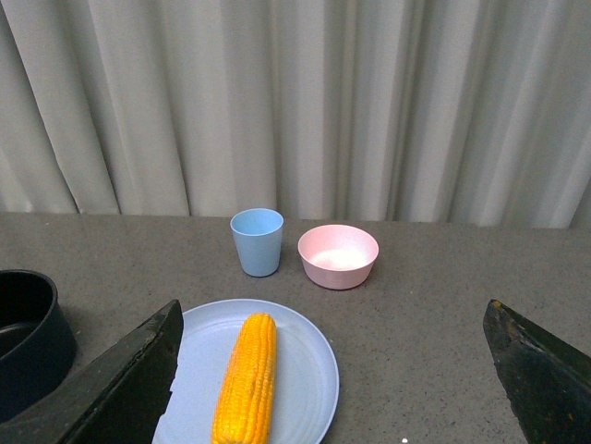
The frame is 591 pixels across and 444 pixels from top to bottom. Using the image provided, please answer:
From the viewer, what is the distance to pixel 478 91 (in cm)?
61.3

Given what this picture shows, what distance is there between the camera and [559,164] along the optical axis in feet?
2.105

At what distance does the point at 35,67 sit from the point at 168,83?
0.656 feet

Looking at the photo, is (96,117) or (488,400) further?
(96,117)

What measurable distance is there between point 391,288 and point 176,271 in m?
0.326

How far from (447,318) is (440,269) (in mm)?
109

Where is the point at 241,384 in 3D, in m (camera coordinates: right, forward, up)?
(-0.051, 0.341, -0.147)

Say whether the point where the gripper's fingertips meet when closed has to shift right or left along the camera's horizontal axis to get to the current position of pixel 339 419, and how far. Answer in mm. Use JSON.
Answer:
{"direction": "right", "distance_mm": 35}

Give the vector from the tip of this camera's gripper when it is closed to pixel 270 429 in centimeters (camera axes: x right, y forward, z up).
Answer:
(-3.2, 24.4, -16.9)

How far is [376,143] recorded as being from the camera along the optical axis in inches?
25.52

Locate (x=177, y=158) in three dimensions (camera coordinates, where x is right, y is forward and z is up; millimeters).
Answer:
(-218, 678, 125)

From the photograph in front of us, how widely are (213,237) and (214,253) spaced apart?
0.054 meters

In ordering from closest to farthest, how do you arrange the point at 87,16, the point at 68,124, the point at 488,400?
the point at 488,400 → the point at 87,16 → the point at 68,124

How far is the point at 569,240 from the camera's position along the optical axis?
636mm

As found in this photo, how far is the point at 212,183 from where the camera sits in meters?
0.692

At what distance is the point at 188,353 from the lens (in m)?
0.424

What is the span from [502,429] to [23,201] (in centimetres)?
88.2

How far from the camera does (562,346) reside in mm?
78

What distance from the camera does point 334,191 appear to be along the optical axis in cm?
71.1

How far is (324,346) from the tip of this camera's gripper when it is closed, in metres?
0.327

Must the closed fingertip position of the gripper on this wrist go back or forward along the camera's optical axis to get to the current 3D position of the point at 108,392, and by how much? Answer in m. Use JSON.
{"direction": "back", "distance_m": 0.034}

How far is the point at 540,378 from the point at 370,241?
47.9cm

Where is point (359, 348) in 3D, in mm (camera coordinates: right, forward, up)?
(76, 437, -145)

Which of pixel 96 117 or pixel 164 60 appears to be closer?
pixel 164 60

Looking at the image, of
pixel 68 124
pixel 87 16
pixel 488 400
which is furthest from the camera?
pixel 68 124

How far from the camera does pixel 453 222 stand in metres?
0.733
